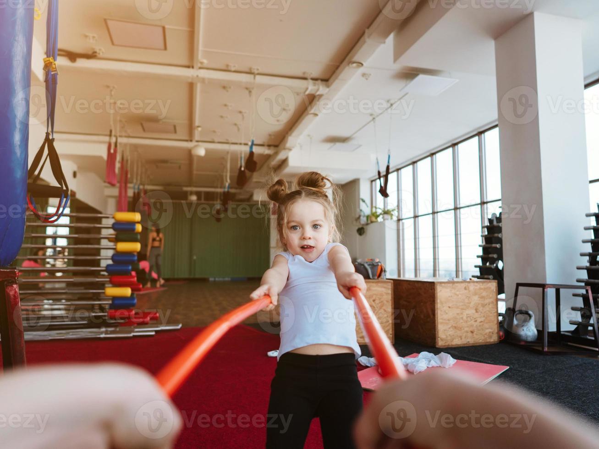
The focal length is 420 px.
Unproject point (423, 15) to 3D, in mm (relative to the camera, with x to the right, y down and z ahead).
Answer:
(1368, -2303, 4600)

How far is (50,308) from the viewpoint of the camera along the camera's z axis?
6.06m

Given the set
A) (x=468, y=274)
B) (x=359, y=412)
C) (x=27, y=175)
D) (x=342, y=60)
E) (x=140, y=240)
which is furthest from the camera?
(x=140, y=240)

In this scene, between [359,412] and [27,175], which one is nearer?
[359,412]

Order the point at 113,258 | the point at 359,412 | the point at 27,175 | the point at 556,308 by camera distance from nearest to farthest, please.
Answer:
the point at 359,412, the point at 27,175, the point at 556,308, the point at 113,258

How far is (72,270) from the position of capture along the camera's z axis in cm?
478

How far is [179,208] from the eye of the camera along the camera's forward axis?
52.5 ft

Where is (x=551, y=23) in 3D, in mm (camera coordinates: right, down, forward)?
(2628, -2098, 4338)

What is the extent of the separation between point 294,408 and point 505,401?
3.08ft

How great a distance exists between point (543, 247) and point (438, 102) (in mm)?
3950

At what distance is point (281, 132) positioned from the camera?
9.18 meters

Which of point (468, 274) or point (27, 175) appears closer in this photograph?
point (27, 175)

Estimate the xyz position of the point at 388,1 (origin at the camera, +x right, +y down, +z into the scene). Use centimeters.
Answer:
(98, -247, 463)

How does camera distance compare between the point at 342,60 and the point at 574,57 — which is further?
the point at 342,60

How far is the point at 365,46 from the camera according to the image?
17.1 ft

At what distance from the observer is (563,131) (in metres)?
4.26

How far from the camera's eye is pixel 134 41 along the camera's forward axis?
215 inches

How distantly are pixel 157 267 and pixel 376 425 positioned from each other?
1194 cm

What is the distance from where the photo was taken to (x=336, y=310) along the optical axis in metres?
1.39

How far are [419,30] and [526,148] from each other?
1.75 metres

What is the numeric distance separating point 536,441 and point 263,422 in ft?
6.55

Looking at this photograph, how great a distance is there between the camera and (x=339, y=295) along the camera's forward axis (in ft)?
4.69

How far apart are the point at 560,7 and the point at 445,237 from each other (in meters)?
6.11
